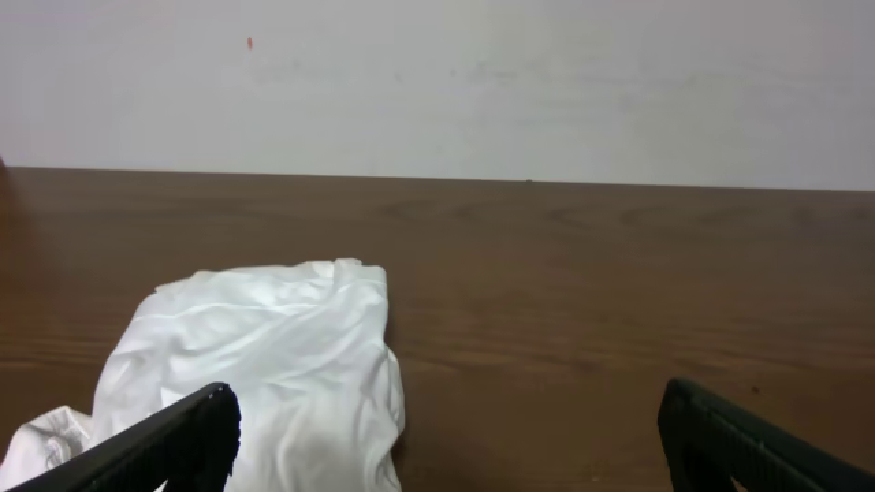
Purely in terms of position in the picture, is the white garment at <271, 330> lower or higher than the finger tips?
In the picture, the white garment at <271, 330> appears higher than the finger tips.
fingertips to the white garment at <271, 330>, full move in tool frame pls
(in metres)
Go 0.107 metres to the left, 0.099 metres down and 0.157 metres forward.
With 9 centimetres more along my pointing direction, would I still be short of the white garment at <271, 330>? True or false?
true
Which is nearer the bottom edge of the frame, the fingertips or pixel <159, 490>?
Pixel <159, 490> is closer to the bottom edge than the fingertips.
